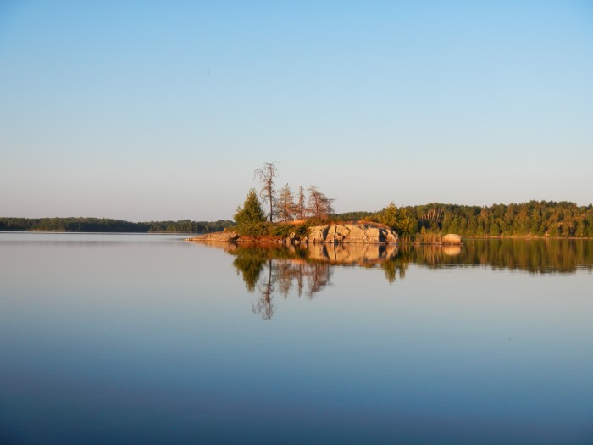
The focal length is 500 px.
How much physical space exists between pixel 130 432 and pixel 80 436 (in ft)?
1.54

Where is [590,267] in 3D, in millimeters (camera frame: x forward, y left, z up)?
(24406, -14502, -2212)

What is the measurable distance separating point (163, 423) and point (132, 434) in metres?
0.34

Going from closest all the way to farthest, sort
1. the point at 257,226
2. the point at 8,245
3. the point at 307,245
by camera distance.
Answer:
the point at 8,245 < the point at 307,245 < the point at 257,226

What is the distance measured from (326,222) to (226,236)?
12.8 metres

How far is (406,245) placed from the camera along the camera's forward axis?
54.5m

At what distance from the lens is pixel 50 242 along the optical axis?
45.8 meters

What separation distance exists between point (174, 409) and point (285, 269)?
15395 mm

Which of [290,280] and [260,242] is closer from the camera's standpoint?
[290,280]

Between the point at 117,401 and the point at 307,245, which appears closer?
the point at 117,401

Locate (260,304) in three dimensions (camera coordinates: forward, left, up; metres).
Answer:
(12.04, 0.87, -2.00)

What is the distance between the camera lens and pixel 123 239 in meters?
62.1

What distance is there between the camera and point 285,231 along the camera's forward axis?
2318 inches

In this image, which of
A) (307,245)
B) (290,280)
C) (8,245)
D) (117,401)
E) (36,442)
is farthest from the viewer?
(307,245)

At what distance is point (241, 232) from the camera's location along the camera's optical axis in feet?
206

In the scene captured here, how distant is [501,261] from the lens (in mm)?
28625

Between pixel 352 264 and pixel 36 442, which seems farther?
pixel 352 264

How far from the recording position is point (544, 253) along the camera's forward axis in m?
38.0

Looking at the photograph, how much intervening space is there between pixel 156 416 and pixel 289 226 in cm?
5424

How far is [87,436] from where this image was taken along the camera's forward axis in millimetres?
4777

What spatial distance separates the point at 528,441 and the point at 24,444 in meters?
4.84

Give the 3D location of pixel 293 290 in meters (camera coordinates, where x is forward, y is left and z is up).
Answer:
(14.65, 0.09, -2.00)

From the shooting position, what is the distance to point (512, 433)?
5051 mm
